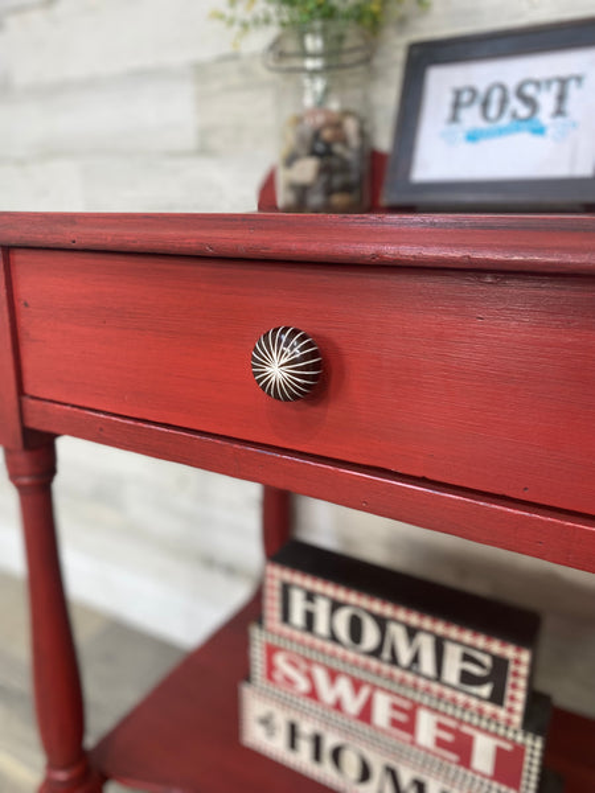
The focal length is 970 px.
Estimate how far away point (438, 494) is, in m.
0.616
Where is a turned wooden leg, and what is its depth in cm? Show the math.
Position in the image: (50, 629)
Endpoints: (29, 450), (69, 791)
Span in the image = √((69 - 29)² + (791 - 450)²) = 343 px
Real span ≈ 29.3 cm
Distance from the camera = focal length × real span / span in the image = 970 × 29.3 / 343 = 82.9 cm
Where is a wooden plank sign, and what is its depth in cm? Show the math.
Position in the image: (403, 629)
Endpoints: (266, 576), (530, 677)
Span in the image = √((530 - 266)² + (677 - 576)²) = 283 px
Real span ≈ 23.3 cm
Distance from the camera = focal length × real span / span in the image = 970 × 23.3 / 283 = 79.9 cm
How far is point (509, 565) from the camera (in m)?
0.986
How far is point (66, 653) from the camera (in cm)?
83.0
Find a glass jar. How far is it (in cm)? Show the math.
Position in the image: (323, 116)
Endpoints: (321, 21), (325, 212)
Span in the image = √((325 - 321)² + (212 - 21)²) = 191 px
Real span ≈ 16.9 cm
Distance from the camera = focal length × real span / span in the image = 970 × 16.9 / 191 = 85.8 cm
